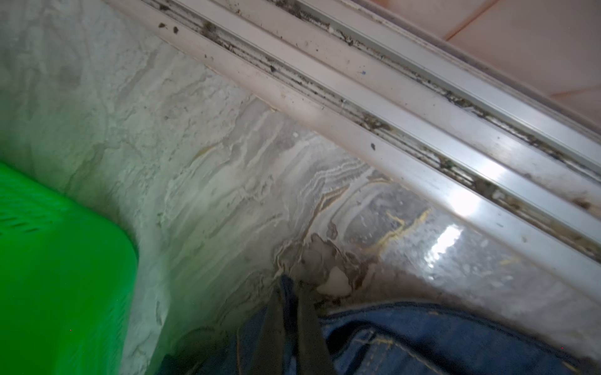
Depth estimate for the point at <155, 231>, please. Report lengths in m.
0.152
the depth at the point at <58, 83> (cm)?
13.9
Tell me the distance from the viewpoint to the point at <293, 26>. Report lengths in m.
0.146
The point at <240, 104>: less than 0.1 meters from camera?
no
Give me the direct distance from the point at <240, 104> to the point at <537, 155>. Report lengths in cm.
19.0
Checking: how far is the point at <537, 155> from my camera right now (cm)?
13.6
